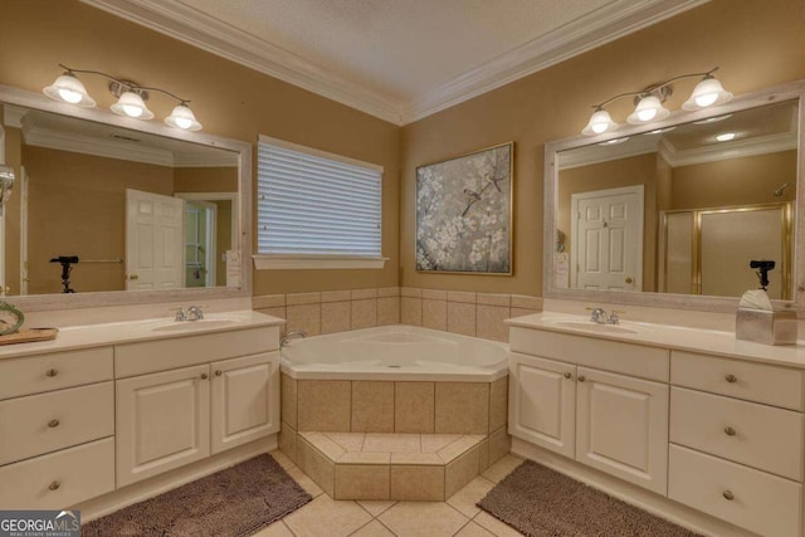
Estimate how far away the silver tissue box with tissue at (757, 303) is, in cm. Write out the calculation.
Endpoints: (766, 260), (766, 344)
Physical size: about 36.5 cm
Size in the image = 344 - 260 = 84 px
Focal length: about 350 px
Depth = focal length * physical size / size in the image = 350 * 36.5 / 84 = 152.1 cm
